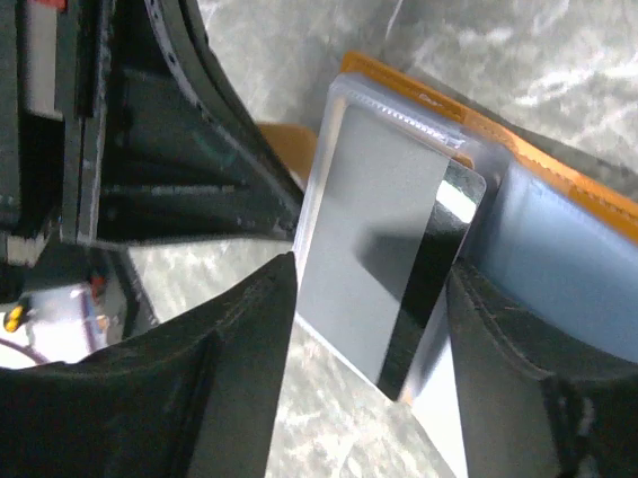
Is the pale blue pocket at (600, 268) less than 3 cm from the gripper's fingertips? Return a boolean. false
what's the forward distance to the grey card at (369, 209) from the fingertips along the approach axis Looks like 2 cm.
